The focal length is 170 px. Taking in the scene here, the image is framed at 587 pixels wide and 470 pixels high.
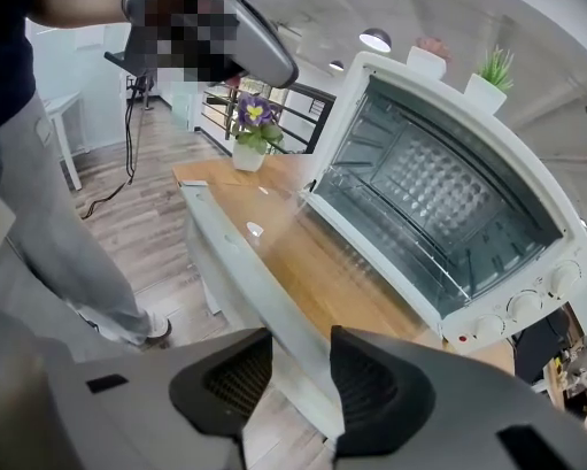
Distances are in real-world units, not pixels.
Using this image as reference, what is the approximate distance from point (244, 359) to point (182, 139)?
106.85 inches

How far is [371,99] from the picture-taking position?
21.1 cm

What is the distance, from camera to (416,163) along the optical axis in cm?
35.3

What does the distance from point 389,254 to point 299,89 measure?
4.874 ft

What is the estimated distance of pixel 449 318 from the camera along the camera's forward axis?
0.193 m

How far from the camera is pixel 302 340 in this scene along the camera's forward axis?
108mm

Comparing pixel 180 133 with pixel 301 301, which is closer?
pixel 301 301

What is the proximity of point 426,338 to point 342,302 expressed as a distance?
16.7 centimetres

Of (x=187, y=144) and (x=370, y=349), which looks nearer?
(x=370, y=349)

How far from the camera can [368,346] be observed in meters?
0.069

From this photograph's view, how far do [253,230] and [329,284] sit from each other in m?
0.134

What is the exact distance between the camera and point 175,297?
0.786m

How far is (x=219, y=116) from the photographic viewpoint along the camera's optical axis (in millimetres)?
2378

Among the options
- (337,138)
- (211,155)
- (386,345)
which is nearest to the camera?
(386,345)

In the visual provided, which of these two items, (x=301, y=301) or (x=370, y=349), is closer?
(x=370, y=349)

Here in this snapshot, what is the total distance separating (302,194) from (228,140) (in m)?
2.296

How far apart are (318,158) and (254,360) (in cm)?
28.2

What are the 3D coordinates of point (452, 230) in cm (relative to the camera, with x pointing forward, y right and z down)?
(33.7, 39.1, -1.6)

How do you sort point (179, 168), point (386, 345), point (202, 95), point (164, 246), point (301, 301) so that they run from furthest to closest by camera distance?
1. point (202, 95)
2. point (164, 246)
3. point (179, 168)
4. point (301, 301)
5. point (386, 345)

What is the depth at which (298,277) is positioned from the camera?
0.223m

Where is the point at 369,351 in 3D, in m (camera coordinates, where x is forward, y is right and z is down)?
(0.066, 0.034, 0.053)

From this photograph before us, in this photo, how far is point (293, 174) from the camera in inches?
16.54

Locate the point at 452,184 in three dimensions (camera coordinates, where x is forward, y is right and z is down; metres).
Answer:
(0.310, 0.367, -0.124)
